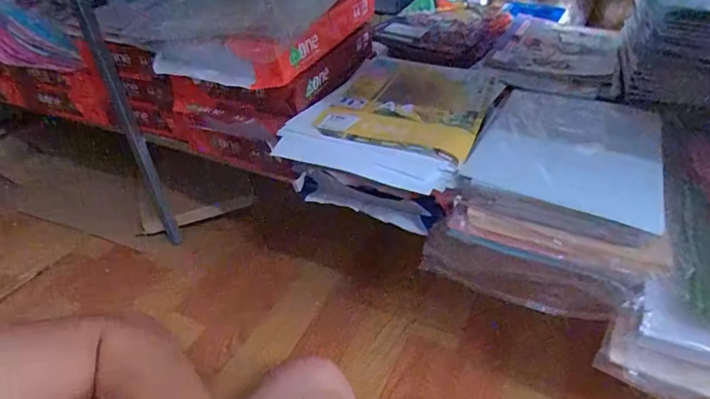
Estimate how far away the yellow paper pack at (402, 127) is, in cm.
61.2
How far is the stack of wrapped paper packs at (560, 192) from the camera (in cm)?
58.2
